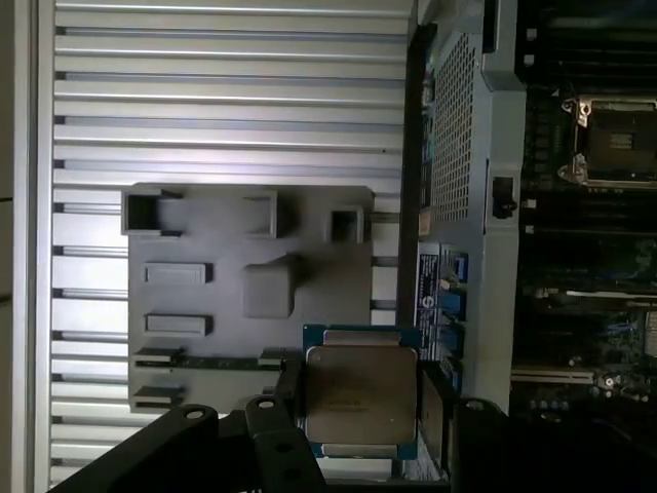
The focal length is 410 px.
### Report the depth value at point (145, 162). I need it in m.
Approximately 0.367 metres.

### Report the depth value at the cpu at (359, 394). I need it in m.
Approximately 0.155 metres.

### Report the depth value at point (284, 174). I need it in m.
Approximately 0.365 metres.

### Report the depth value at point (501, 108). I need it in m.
Approximately 0.189 metres.

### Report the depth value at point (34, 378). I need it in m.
Approximately 0.381 metres.

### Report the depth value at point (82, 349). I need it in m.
Approximately 0.376 metres.

